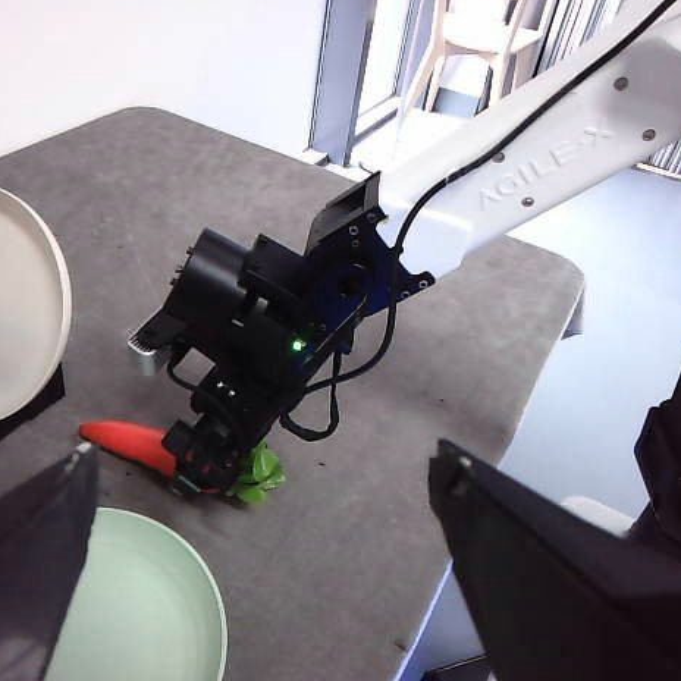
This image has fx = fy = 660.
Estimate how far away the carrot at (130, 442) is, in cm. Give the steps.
Actual span ≈ 2.9 cm
Opposite edges: (124, 457), (137, 425)
Span in the image = √((137 - 124)² + (457 - 425)²) = 35 px
Depth = focal length · actual span / span in the image = 660 · 2.9 / 35 = 54.7 cm
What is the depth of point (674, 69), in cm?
31.0
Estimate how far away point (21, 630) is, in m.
0.10
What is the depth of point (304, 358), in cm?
42.8
